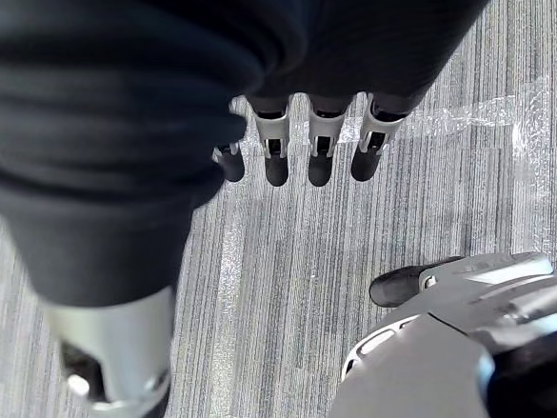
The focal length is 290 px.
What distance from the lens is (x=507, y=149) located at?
0.540 metres

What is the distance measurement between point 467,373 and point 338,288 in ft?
1.663

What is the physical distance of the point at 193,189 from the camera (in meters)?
0.065

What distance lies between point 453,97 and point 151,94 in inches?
26.34

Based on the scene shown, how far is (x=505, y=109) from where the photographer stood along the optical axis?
553 millimetres

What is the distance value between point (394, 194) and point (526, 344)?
515 millimetres

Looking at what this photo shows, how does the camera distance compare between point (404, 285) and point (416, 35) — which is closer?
point (416, 35)

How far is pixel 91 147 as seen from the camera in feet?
0.165

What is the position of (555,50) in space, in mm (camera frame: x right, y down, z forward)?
(510, -291, 545)

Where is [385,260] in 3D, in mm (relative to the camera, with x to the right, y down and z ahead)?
(210, 102, 565)

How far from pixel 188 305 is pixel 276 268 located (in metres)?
0.245

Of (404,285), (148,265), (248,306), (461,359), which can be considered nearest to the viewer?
(148,265)

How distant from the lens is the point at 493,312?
0.112 m

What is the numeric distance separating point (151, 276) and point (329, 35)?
71 mm

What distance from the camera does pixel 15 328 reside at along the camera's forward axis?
816 mm

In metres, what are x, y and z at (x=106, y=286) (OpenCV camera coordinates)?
(-0.037, 0.017, 0.060)

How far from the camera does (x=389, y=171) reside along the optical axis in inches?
23.19

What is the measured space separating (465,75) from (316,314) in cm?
55.4

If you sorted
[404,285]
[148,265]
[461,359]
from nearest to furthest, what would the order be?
[148,265] → [461,359] → [404,285]

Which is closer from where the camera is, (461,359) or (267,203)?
(461,359)

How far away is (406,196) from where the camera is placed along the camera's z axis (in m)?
0.574

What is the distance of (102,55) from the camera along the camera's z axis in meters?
0.046

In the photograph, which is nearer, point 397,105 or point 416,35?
point 416,35
